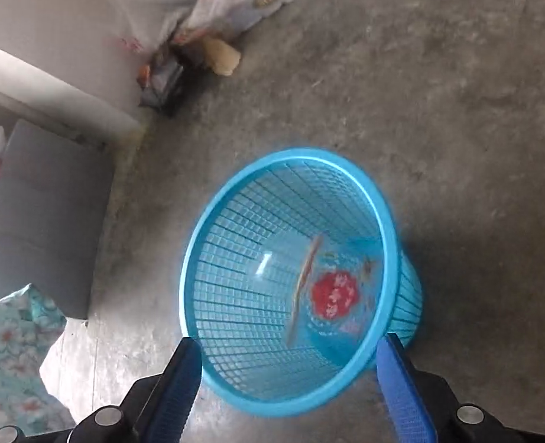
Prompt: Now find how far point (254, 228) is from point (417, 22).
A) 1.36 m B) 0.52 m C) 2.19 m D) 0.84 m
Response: B

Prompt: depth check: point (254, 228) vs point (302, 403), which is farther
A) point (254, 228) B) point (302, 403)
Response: A

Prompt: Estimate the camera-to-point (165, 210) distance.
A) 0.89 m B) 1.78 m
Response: A

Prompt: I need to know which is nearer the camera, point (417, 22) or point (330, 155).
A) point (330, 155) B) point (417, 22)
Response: A

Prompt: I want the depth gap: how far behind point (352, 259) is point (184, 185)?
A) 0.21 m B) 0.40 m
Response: B

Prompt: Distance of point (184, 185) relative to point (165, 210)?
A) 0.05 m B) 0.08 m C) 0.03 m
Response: B

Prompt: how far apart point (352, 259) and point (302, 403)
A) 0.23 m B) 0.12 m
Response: A

